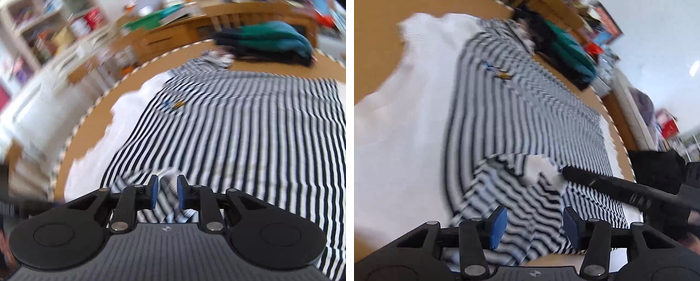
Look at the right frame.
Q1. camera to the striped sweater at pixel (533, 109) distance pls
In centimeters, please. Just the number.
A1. 34.1

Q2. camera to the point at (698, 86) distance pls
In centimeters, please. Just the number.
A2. 207.1

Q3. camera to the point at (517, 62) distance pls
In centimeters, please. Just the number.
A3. 39.0

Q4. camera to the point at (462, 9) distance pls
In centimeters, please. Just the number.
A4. 36.6

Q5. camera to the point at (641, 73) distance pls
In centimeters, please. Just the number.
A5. 190.4

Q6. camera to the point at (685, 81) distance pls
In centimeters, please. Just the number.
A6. 201.7

